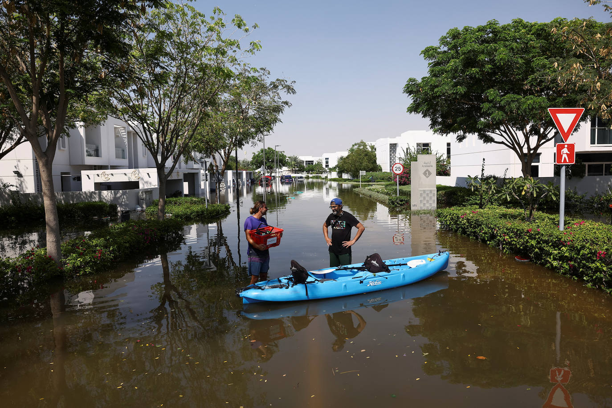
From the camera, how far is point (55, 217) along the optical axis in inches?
342

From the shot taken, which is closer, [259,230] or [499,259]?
[259,230]

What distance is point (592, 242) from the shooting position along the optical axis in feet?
23.0

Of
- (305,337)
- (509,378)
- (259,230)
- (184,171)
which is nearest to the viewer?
(509,378)

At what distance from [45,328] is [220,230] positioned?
9971 mm

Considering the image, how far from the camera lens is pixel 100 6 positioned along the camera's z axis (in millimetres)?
8047

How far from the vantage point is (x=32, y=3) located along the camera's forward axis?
278 inches

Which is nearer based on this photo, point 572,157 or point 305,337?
point 305,337

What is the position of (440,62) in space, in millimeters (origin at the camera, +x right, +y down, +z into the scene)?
(6189, -6496, 17359)

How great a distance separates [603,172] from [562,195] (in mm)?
23013

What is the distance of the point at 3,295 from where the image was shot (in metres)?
7.48

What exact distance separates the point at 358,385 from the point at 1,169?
1094 inches

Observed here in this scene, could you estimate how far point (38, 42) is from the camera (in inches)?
384

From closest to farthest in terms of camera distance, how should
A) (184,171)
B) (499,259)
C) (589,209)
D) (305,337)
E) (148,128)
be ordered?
(305,337)
(499,259)
(148,128)
(589,209)
(184,171)

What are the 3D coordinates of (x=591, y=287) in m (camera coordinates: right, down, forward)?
(5.40, 1.57, 7.14)

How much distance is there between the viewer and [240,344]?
529 cm

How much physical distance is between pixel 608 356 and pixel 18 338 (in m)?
8.11

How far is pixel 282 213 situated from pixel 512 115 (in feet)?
40.2

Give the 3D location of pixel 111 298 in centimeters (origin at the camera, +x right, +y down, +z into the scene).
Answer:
(-384, 185, 744)

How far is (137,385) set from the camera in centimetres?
432

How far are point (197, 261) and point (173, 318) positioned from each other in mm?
4251

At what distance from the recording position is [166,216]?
62.0 ft

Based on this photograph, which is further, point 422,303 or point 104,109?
point 104,109
